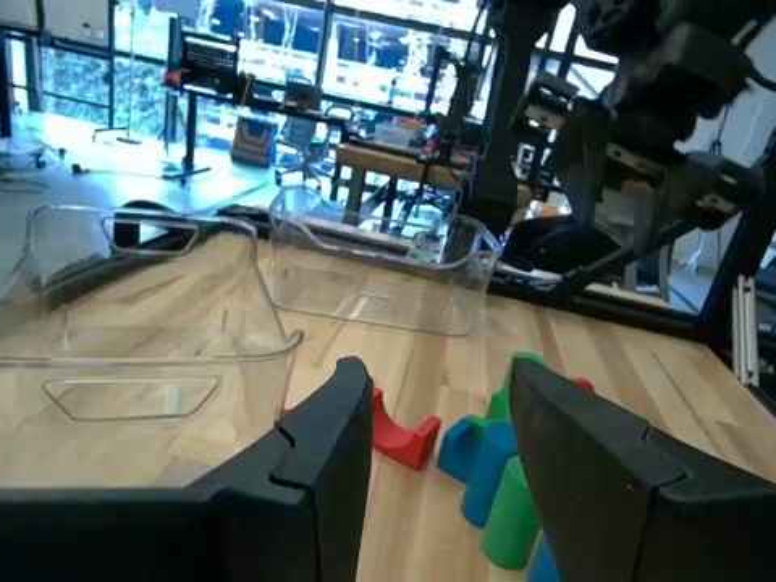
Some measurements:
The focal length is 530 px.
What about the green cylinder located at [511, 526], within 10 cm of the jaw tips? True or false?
false

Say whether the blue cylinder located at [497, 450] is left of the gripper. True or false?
false

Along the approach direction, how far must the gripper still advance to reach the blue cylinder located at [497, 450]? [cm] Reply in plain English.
The remaining forward travel before the fingers are even with the blue cylinder located at [497, 450] is 17.4 cm.

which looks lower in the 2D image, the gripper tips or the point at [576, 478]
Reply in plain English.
In the 2D image, the point at [576, 478] appears lower than the gripper tips.

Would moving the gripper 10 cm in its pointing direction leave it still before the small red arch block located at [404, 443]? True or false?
true

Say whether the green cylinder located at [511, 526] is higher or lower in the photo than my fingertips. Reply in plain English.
The green cylinder located at [511, 526] is lower in the photo.

